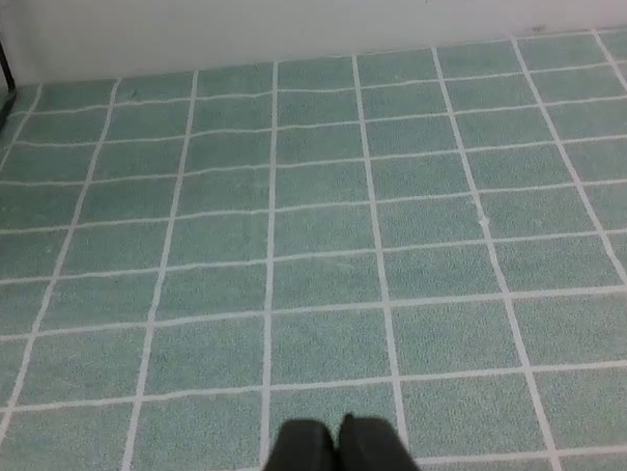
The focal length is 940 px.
From the camera's viewpoint, the closer of the surface at <583, 196> and the surface at <116, 32> is the surface at <583, 196>.
The image puts the surface at <588, 369> at a depth of 343 mm.
Weighing the surface at <231, 276> against the surface at <207, 136> for camera distance, the nearer is the surface at <231, 276>.
The camera is separated from the surface at <98, 332> by 387 mm.
From the viewpoint of this photo, the surface at <281, 10> is 563 mm away.
